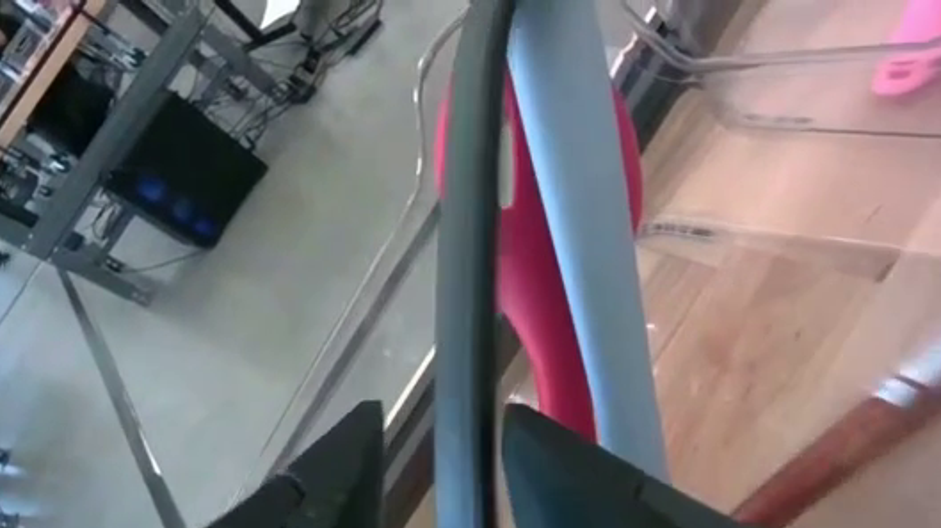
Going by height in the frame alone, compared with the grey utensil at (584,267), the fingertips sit lower.
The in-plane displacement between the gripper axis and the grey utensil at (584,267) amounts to 29 millimetres right and 26 millimetres up.
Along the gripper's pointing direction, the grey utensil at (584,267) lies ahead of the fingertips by 19 millimetres.
